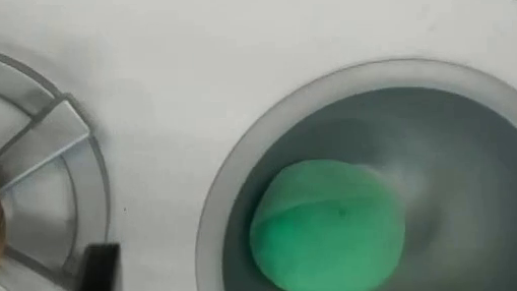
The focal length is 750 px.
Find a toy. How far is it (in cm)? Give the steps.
Pixel: (329, 230)
Edge pixels: (250, 224), (405, 234)
Size in the image = √((405 - 250)² + (234 - 224)²) = 155 px
Real size ≈ 6.6 cm
Depth = focal length · real size / size in the image = 750 · 6.6 / 155 = 31.9 cm
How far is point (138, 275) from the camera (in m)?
0.316
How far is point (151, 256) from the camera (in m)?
0.314
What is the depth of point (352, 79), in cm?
29.5
